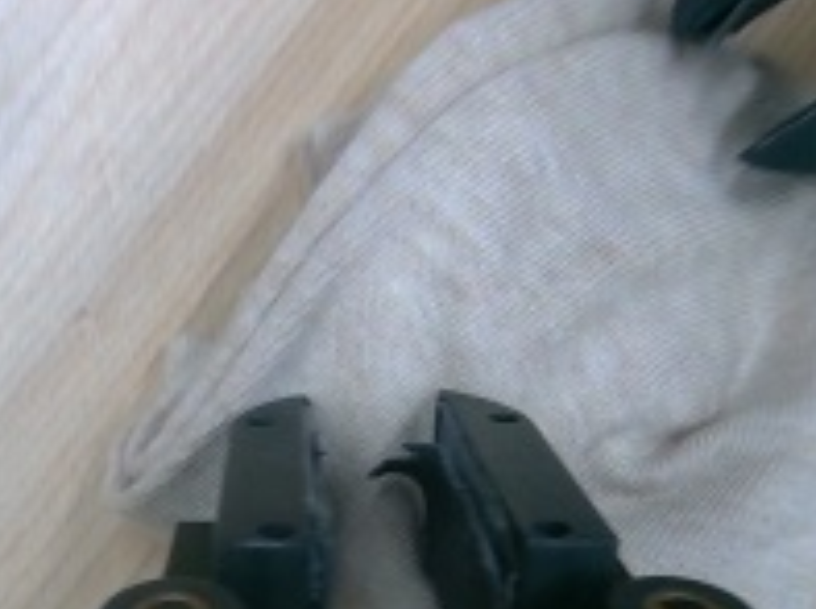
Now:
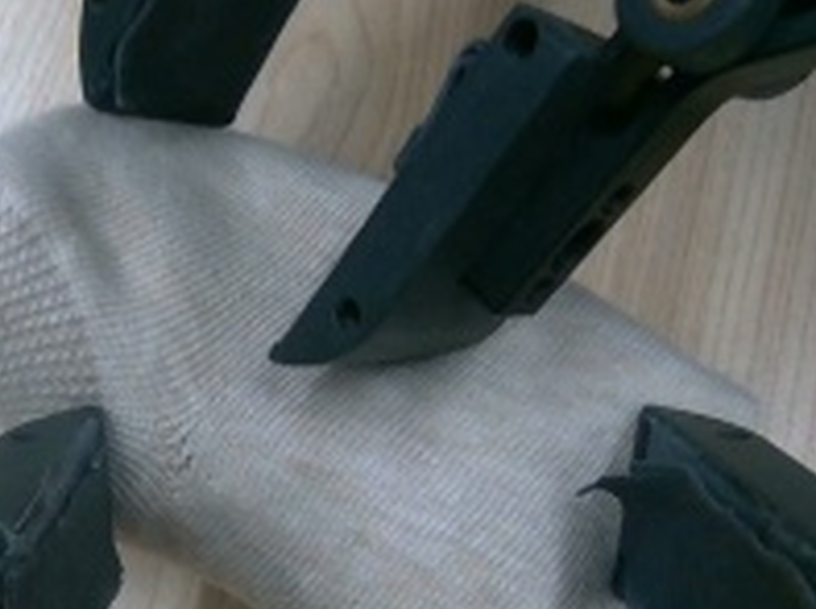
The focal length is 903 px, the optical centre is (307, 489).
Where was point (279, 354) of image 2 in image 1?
[750, 155]
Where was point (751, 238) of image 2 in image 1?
out of view
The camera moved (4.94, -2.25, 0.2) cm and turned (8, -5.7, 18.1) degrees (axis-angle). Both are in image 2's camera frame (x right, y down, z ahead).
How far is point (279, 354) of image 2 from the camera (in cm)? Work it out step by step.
Same point in image 1: (750, 155)
Lens distortion: small
With the camera's turn undone = (750, 155) rotated by (-8, 5.7, -18.1) degrees = (731, 146)
Disparity in x = 731 − 279 = 452 px
Pixels from centre = 731 − 307 = 424 px
Depth = (focal length × move right − pixels from centre × move ahead) / disparity = (903 × 4.94 − 424 × 0.2) / 452 = (4460.82 − 84.8) / 452 = 4376.02 / 452 = 9.7 cm
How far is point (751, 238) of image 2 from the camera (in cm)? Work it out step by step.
Same point in image 1: out of view, so can't triangulate
Depth ≈ 12.9 cm
